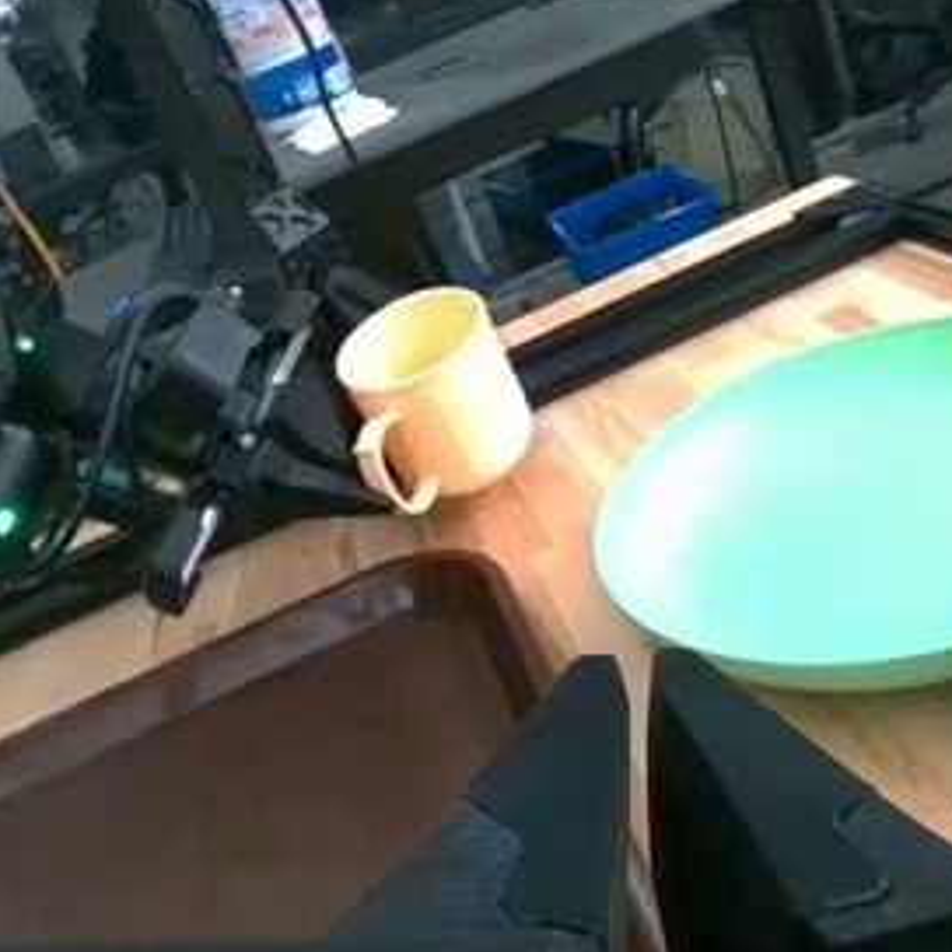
If the camera had to dodge the plate at [852, 519], which way should it dodge, left or right?
Answer: Left
If a spotlight crossed the photo starting at the right edge, would it light the plate at [852, 519] after or before lighting the centre?
Answer: Before
